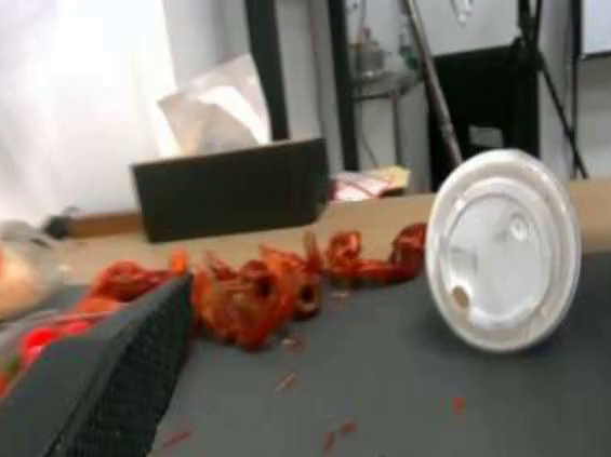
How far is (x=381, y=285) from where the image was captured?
43.4 centimetres

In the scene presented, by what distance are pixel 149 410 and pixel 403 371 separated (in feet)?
0.754

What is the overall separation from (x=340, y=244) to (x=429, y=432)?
0.228 metres

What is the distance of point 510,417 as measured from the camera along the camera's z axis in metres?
0.248

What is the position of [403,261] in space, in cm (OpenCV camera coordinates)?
(8.6, 2.2, 44.3)

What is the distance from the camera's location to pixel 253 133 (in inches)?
26.65

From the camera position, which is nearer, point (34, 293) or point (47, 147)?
point (34, 293)

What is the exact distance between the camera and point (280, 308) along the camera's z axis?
376mm

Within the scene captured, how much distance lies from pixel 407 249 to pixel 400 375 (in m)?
0.152

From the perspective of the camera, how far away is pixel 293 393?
0.313 meters

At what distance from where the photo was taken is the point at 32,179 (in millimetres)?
882

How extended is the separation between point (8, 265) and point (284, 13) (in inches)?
23.85

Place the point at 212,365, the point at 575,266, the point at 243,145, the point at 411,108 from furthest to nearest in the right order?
the point at 411,108 > the point at 243,145 > the point at 212,365 > the point at 575,266

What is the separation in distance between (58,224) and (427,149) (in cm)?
201.9

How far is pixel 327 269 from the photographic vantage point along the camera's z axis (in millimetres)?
449

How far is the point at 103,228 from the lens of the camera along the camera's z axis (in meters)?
0.808

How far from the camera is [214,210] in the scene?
2.204 feet

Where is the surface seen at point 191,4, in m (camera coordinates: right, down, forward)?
(-0.168, -0.252, 0.825)

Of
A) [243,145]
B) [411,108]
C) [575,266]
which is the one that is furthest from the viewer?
[411,108]

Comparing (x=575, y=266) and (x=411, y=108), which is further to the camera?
(x=411, y=108)

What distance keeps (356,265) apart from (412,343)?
10.9cm

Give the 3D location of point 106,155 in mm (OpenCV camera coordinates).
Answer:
(-282, -78, 790)

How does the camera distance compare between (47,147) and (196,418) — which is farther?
(47,147)
